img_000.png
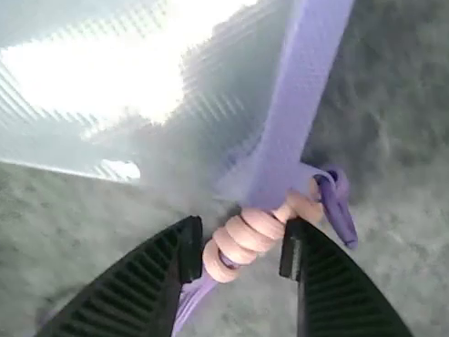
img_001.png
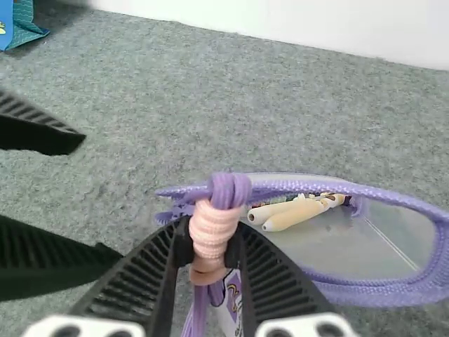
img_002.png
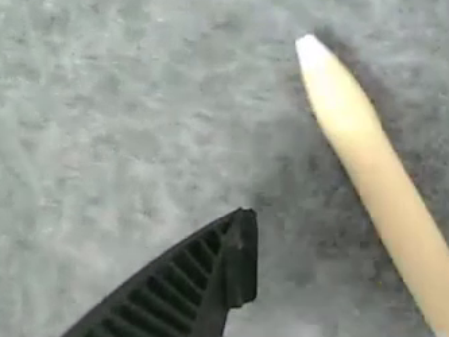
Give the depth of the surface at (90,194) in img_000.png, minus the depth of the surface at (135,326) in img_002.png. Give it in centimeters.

3.0 centimetres

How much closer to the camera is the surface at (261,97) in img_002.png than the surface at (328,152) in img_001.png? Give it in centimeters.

22.3 centimetres

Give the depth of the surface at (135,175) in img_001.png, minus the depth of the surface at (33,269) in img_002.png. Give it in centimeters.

21.1 centimetres

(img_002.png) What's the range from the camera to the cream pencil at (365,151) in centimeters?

11.8 centimetres

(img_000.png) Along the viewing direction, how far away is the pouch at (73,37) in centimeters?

10.9 centimetres

